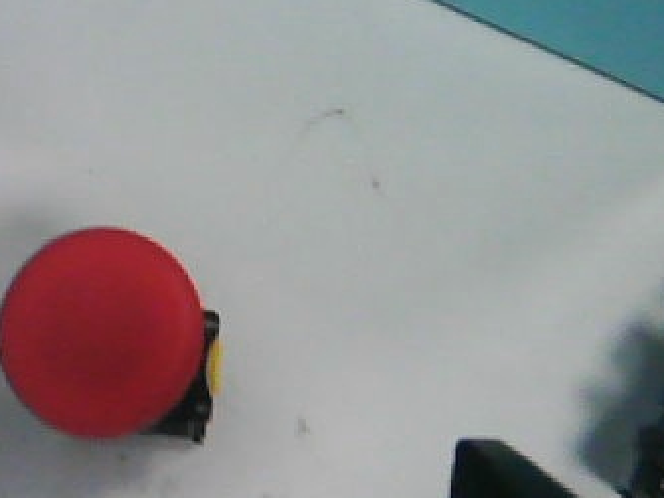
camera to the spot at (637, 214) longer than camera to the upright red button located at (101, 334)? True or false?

True.

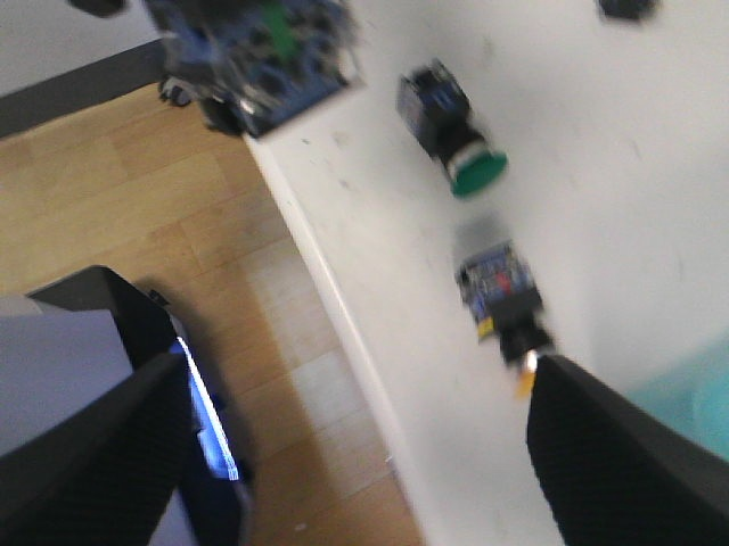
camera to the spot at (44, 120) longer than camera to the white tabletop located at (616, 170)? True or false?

True.

